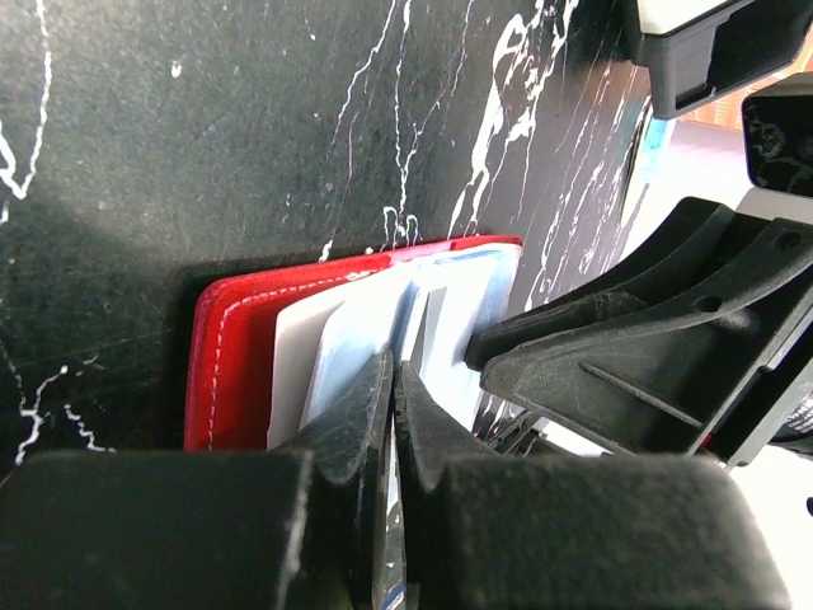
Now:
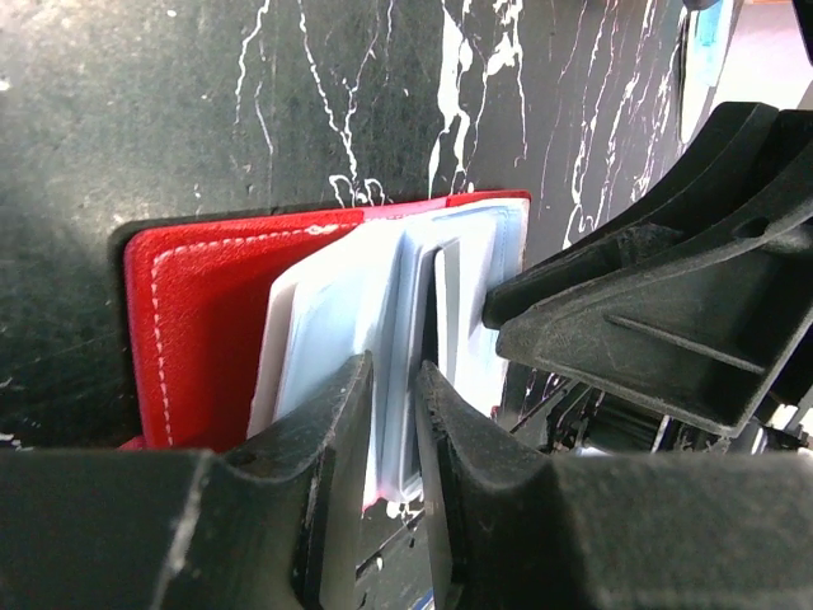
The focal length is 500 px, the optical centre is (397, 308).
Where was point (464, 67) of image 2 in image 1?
[495, 131]
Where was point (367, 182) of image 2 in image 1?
[409, 217]
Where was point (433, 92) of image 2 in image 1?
[471, 147]
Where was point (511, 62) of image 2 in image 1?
[526, 134]
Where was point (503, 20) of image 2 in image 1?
[528, 97]
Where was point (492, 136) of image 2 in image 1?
[500, 194]
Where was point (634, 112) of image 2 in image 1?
[595, 194]
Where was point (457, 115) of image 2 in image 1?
[482, 170]
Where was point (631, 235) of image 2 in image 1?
[606, 299]
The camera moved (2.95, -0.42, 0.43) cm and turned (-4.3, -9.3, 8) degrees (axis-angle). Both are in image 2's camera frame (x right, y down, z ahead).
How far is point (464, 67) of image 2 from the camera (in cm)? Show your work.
Match in image 1: (495, 131)
Lens distortion: small
Without the rotation = (495, 131) rotated by (4.3, 9.3, -8) degrees = (556, 60)
Shift in x = 556 - 464 = 92 px
Pixels from centre = 556 - 397 = 159 px
Depth = (focal length * move right - pixels from centre * move ahead) / shift = (500 * 2.95 - 159 * 0.43) / 92 = (1475 - 68.37) / 92 = 1406.63 / 92 = 15.3 cm
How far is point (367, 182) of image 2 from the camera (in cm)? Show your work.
Match in image 1: (409, 217)
Lens distortion: small
Without the rotation = (409, 217) rotated by (4.3, 9.3, -8) degrees = (476, 169)
Shift in x = 476 - 367 = 109 px
Pixels from centre = 476 - 397 = 79 px
Depth = (focal length * move right - pixels from centre * move ahead) / shift = (500 * 2.95 - 79 * 0.43) / 109 = (1475 - 33.97) / 109 = 1441.03 / 109 = 13.2 cm
